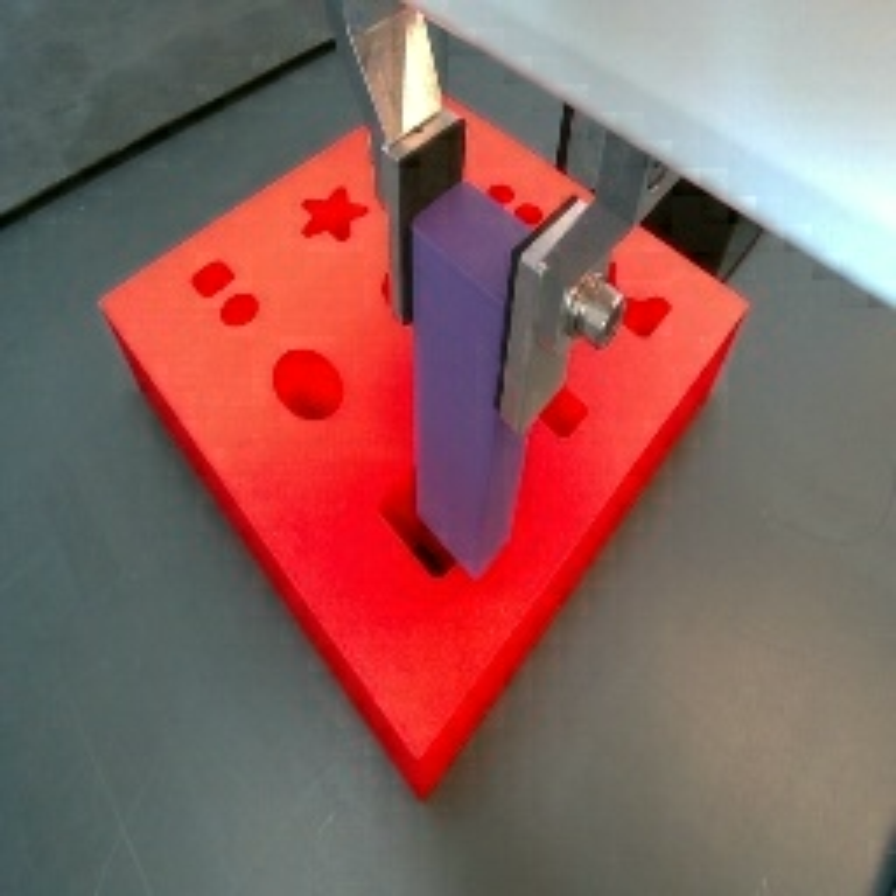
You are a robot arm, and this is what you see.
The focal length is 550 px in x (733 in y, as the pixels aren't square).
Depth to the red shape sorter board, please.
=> 25.2 cm
